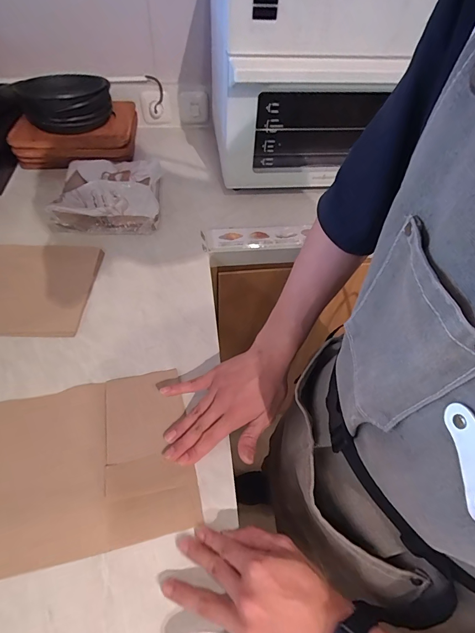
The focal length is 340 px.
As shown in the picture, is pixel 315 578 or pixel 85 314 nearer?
pixel 315 578

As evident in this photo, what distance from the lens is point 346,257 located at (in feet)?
1.362

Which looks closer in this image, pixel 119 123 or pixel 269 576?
pixel 269 576

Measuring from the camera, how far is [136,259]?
65.1 cm

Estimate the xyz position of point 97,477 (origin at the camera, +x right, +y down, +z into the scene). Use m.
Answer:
(-0.163, 0.187, 0.396)

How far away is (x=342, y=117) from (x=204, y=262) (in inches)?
17.32

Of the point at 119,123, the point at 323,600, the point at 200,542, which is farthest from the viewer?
the point at 119,123

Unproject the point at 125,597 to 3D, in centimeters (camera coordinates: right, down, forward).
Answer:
(-11.1, 27.9, 33.5)

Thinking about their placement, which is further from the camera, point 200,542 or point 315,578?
point 200,542

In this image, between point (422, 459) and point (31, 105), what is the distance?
0.951 m

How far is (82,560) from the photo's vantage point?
1.149ft

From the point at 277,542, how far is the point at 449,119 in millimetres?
371

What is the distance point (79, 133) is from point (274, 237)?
0.531 m

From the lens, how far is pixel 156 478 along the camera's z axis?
39.9cm

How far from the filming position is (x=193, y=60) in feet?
3.012

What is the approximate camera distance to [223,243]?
0.690 meters

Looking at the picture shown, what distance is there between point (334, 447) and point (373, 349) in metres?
0.113

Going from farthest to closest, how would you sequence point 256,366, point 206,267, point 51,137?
point 51,137
point 206,267
point 256,366

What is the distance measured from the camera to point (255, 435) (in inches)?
16.40

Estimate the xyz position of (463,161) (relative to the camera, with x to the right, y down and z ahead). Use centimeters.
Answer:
(12.3, -8.5, 18.9)

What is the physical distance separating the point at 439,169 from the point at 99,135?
81.7cm

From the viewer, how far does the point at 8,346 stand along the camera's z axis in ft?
1.686

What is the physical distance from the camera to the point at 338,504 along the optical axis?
33.5 cm
